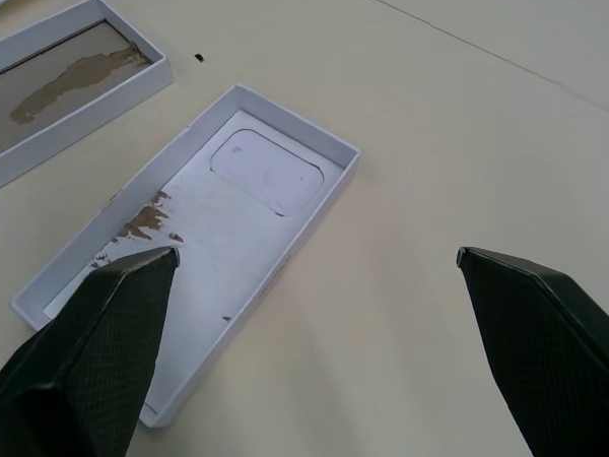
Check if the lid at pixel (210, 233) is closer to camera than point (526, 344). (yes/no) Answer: no
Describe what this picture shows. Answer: A dark two-fingered gripper hovers over a cream-coloured surface holding two shallow, pale rectangular boxes with scuffed, torn insides and a small dark scrap nearby.
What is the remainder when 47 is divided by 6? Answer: The remainder is 5, because 6 times 7 is 42 and 47 minus 42 is 5.
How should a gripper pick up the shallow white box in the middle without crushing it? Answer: Gently pinch one side wall
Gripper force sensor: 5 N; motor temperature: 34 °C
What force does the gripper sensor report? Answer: 5 N
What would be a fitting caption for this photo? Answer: Two shallow white boxes with torn brown patches lie on a pale surface beneath a dark gripper.
